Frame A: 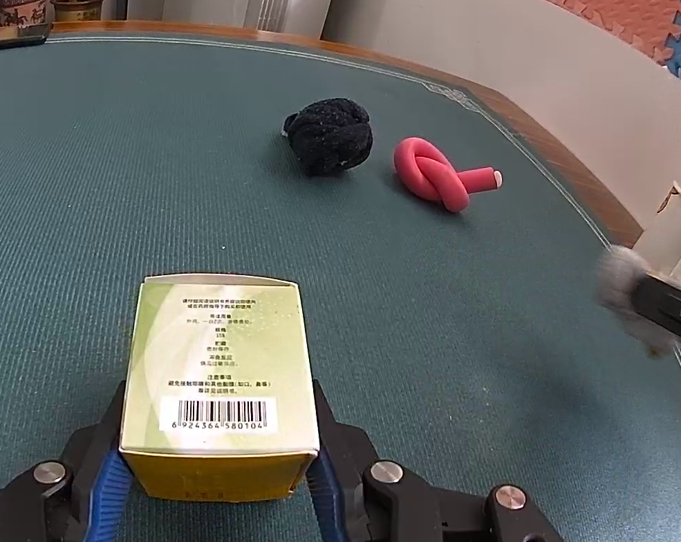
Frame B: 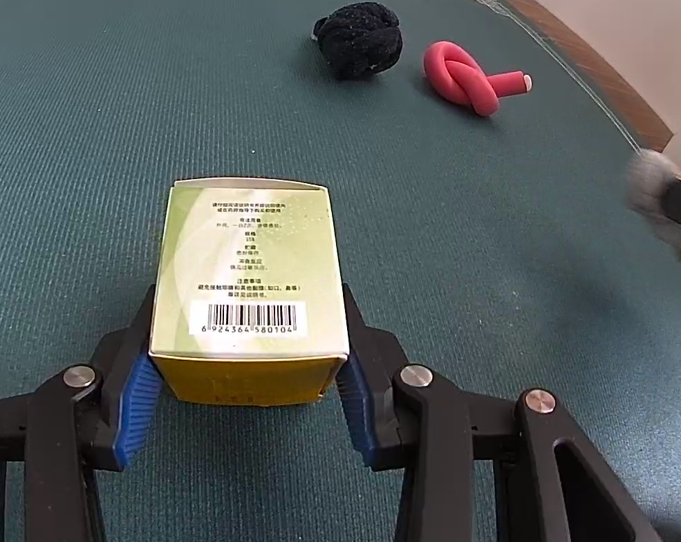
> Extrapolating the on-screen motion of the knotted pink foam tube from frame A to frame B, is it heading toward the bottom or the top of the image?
the top
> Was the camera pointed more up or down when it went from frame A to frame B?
down
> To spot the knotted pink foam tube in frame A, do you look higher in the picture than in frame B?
no
